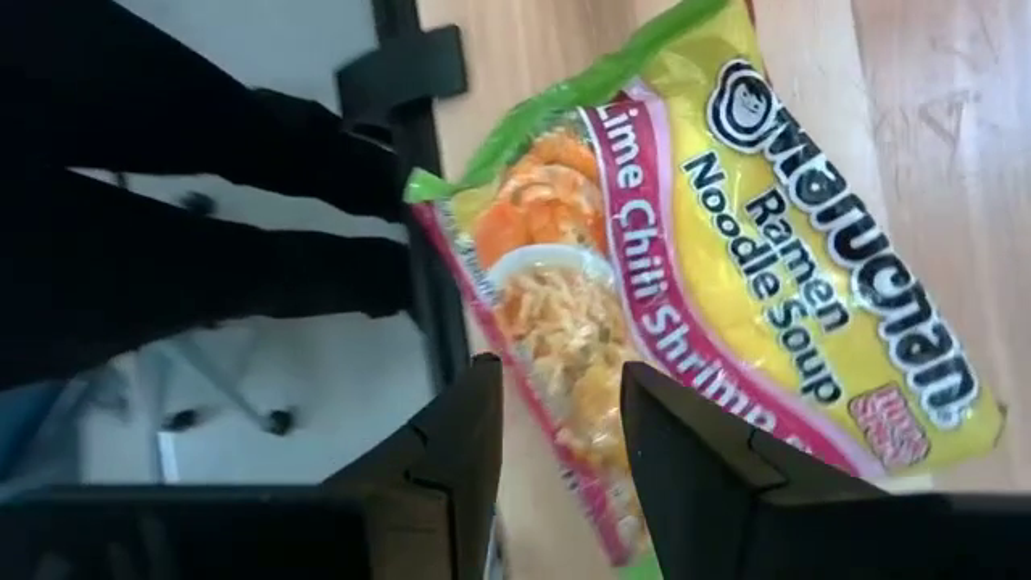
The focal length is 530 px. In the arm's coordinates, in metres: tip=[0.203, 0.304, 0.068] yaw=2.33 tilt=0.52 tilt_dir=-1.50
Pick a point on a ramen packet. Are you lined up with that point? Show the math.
Ramen packet: at (757, 242)
Going straight down, the gripper lands at: (611, 357)
Offset right in the image: about 0.036 m
Offset up in the image: about 0.031 m
Image right, in the arm's axes = (cos(yaw), sin(yaw)) = (cos(2.33), sin(2.33)) = (-0.688, 0.725)
Image up, in the arm's axes = (-sin(yaw), cos(yaw)) = (-0.725, -0.688)
Move = offset right * image right + offset up * image up = 0.036 * (-0.688, 0.725) + 0.031 * (-0.725, -0.688) = (-0.047, 0.005) m
Goal = tip + move = (0.203, 0.304) + (-0.047, 0.005) = (0.156, 0.309) m
Distance to move = sqrt((-0.047)^2 + 0.005^2) = 0.047 m
Lined up (within 0.02 m)? 0.047 >= 0.02, so no
